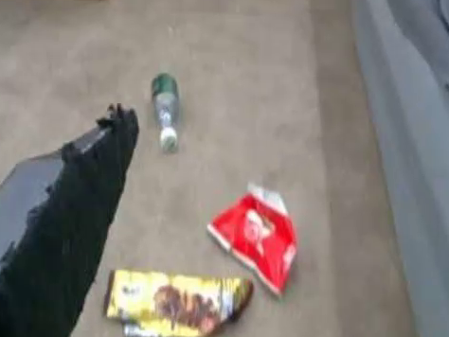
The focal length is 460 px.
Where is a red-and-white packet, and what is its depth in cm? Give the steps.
Position in the image: (256, 231)
Endpoints: (234, 204), (292, 262)
Size in the image = √((292 - 234)² + (262 - 204)²) = 82 px
Real size ≈ 13.2 cm
Distance from the camera = focal length · real size / size in the image = 460 · 13.2 / 82 = 74.0 cm
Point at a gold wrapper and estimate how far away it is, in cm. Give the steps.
Position in the image: (157, 304)
Endpoints: (106, 302), (241, 312)
Size in the image = √((241 - 106)² + (312 - 302)²) = 135 px
Real size ≈ 18.7 cm
Distance from the camera = focal length · real size / size in the image = 460 · 18.7 / 135 = 63.7 cm
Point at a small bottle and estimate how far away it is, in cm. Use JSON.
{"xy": [164, 89], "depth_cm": 97.6}
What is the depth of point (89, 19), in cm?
137.7
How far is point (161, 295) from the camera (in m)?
0.657
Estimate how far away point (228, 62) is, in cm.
122.8
